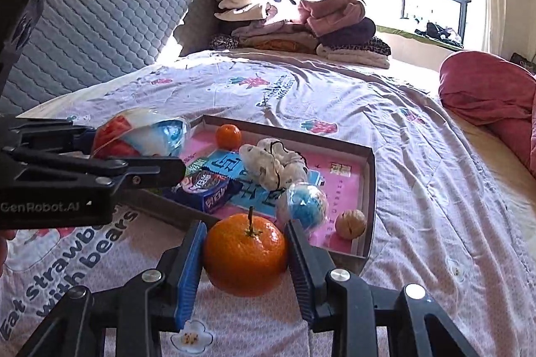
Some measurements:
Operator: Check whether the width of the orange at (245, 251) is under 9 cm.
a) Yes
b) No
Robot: a
